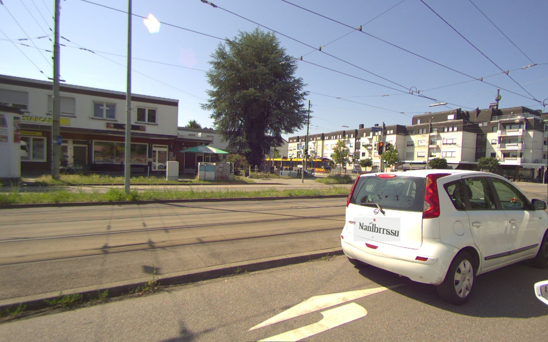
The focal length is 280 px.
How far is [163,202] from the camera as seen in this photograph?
9707 millimetres

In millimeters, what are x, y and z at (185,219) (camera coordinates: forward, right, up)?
(7112, -2296, -1121)

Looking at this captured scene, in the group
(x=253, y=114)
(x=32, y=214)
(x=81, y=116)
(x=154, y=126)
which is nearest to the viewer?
(x=32, y=214)

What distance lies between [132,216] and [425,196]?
6.96m

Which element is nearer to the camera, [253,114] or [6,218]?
[6,218]

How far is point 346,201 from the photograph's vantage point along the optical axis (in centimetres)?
420

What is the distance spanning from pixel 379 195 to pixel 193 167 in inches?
879

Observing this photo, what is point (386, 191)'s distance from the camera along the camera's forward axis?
13.6ft

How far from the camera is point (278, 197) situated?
1230 cm

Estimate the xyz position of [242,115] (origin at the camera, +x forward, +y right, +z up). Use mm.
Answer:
(35898, -4299, 7090)

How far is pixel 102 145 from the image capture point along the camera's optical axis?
96.6ft

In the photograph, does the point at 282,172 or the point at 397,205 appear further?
the point at 282,172

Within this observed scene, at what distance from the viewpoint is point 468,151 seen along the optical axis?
63891mm

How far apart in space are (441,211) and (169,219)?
6016 mm

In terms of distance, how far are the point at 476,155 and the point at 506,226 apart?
243 feet

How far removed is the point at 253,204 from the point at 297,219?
3.03 m

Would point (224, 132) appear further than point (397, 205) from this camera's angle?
Yes

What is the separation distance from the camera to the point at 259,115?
3737 cm

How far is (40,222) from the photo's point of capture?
6.26 m

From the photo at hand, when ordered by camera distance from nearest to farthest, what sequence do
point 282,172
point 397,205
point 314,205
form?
point 397,205, point 314,205, point 282,172

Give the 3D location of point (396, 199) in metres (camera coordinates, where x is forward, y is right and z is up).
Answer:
(3.68, 1.57, -0.33)

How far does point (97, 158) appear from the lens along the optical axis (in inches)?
997

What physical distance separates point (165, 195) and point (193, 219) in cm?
360
